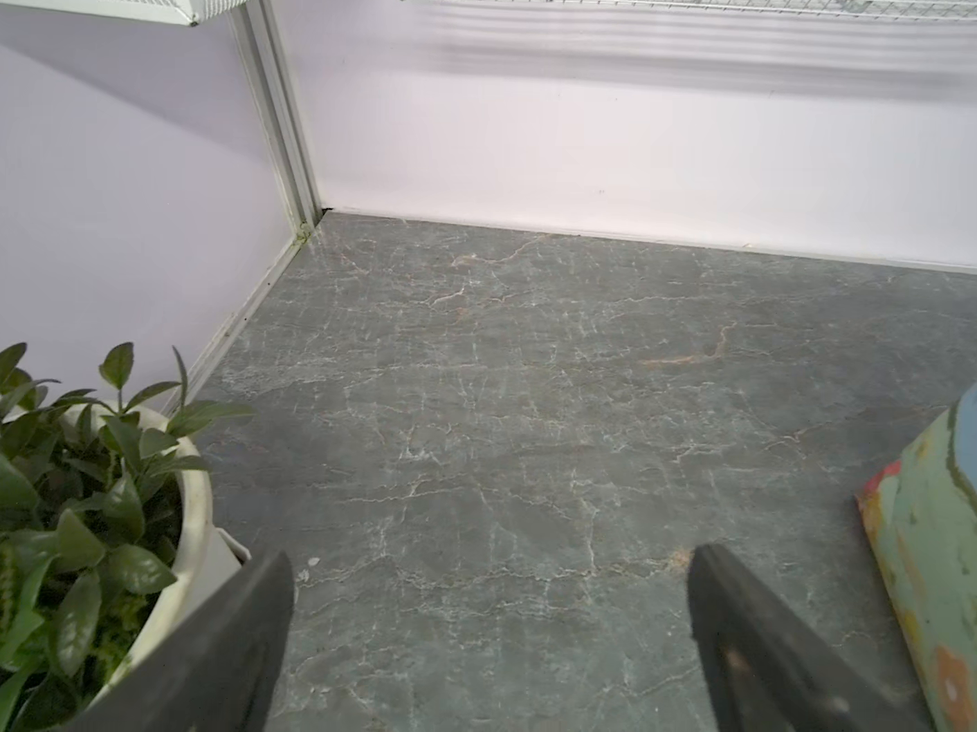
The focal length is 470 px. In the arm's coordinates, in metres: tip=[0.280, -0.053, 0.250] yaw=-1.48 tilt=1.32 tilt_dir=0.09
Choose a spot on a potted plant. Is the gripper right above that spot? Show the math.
Potted plant: pixel (14, 546)
Spot straight below the gripper: below the picture
Offset right in the picture: about -0.157 m
Offset up in the picture: about 0.034 m
Picture right, in the arm's axes = (cos(yaw), sin(yaw)) = (cos(-1.48), sin(-1.48)) = (0.091, -0.996)
Picture up, in the arm's axes = (-sin(yaw), cos(yaw)) = (0.996, 0.091)
Move = offset right * picture right + offset up * picture up = -0.157 * (0.091, -0.996) + 0.034 * (0.996, 0.091) = (0.020, 0.159) m
Target = tip + move = (0.280, -0.053) + (0.020, 0.159) = (0.300, 0.106) m
Distance to move = sqrt(0.020^2 + 0.159^2) = 0.160 m
Lined up (within 0.02 m)? 0.160 >= 0.02, so no
